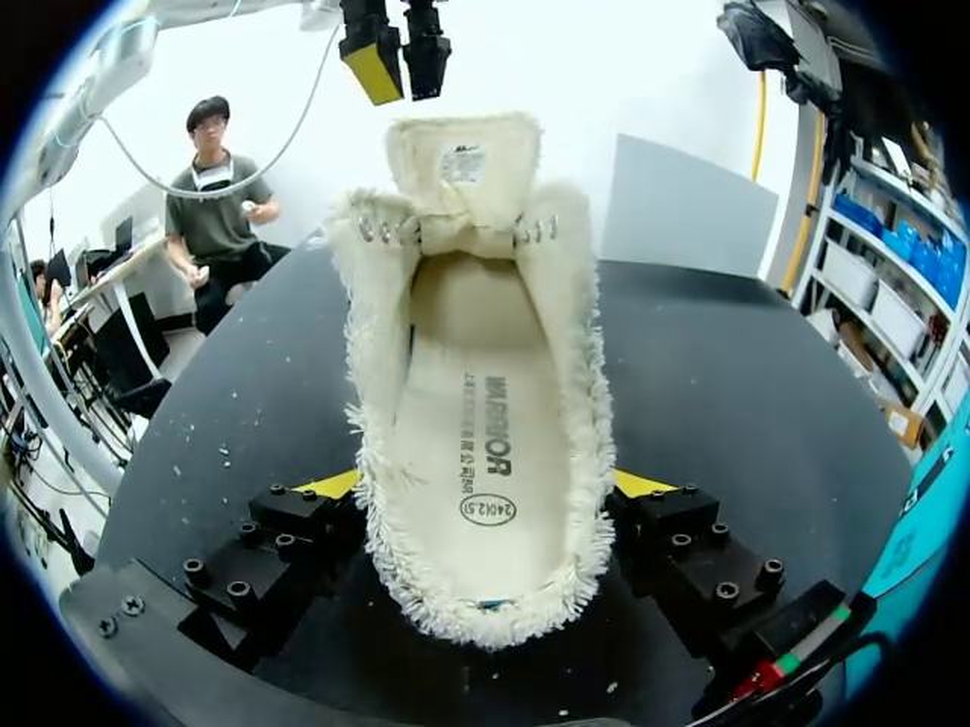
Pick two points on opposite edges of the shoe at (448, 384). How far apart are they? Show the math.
True size ≈ 7.0 cm
Endpoints: (357, 395), (600, 367)
Size in pixels = √((600 − 357)² + (395 − 367)²) = 245 px
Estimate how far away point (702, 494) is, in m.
0.07
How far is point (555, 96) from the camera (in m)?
1.06
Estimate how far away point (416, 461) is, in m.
0.10
